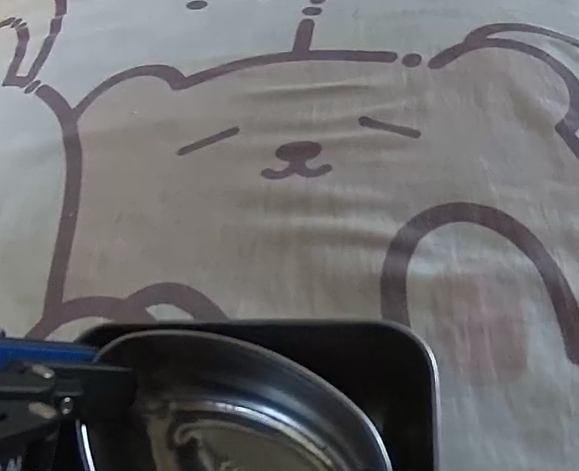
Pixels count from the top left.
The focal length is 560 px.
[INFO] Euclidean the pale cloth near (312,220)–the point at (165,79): 16.6 cm.
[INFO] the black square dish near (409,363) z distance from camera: 16.4 cm.
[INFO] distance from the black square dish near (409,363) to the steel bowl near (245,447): 6.2 cm.
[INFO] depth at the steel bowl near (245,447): 17.7 cm.
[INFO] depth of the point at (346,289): 25.1 cm.
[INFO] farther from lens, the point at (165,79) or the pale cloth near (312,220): The point at (165,79).
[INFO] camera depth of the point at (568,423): 19.8 cm.
